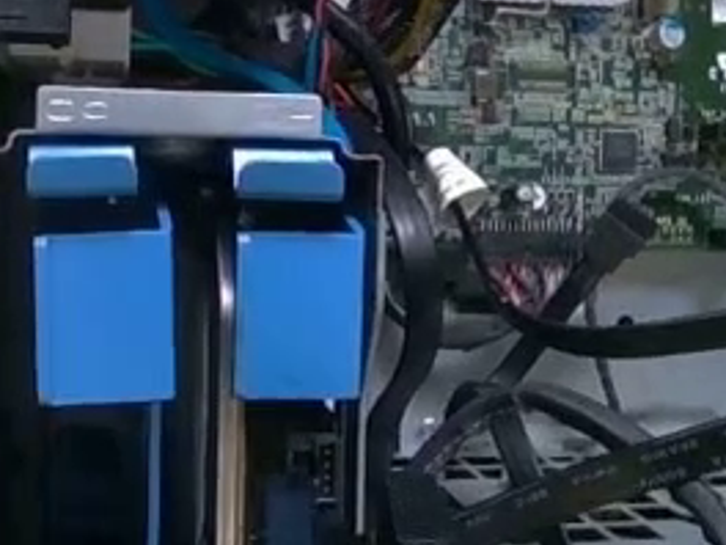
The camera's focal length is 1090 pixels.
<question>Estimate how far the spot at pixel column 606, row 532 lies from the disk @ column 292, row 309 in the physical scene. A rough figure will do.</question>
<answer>roughly 13 centimetres</answer>
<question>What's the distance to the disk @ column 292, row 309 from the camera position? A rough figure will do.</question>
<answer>roughly 17 centimetres</answer>
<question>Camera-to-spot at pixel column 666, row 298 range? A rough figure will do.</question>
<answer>roughly 35 centimetres</answer>
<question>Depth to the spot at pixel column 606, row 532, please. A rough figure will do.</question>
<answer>roughly 27 centimetres</answer>
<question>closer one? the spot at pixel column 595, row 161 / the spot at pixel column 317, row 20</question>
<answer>the spot at pixel column 317, row 20</answer>
